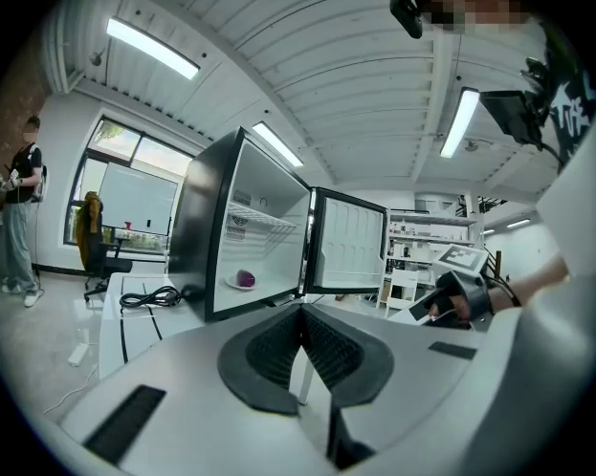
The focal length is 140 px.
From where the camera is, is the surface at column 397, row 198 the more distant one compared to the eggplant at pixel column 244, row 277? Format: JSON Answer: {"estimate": true}
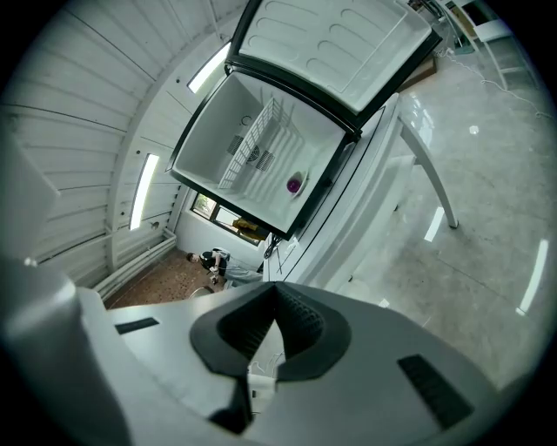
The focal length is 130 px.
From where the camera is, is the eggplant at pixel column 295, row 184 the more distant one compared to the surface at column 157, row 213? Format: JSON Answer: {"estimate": false}
